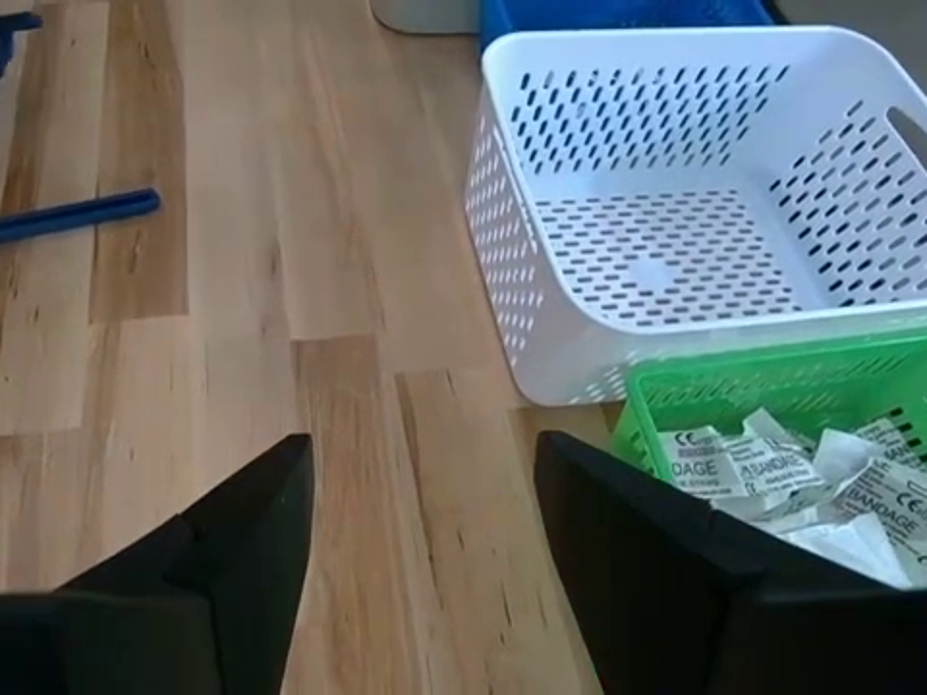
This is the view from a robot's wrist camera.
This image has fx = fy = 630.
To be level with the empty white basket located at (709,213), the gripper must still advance 24.7 cm.
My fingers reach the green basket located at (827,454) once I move 17.2 cm to the right, 7.3 cm down and 12.3 cm forward.
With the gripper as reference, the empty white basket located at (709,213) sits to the right.
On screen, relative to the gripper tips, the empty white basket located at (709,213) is higher.
